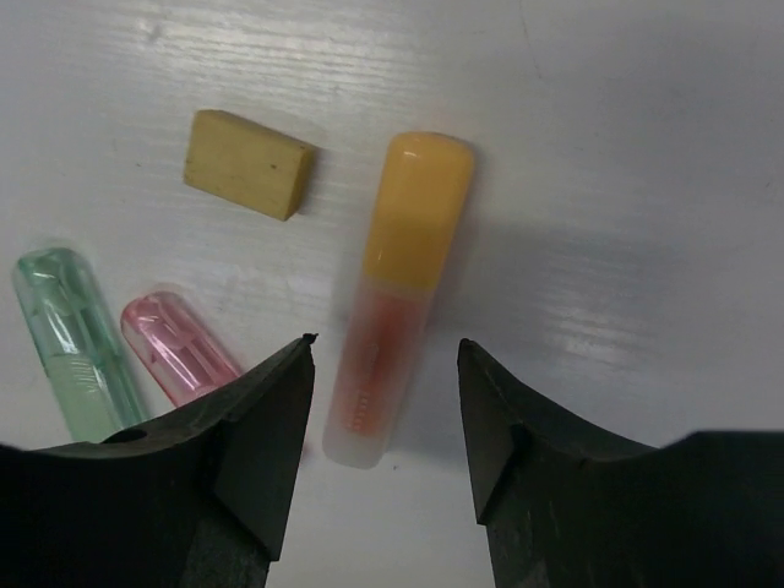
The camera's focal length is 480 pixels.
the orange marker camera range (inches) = 5.5
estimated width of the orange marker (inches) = 0.9
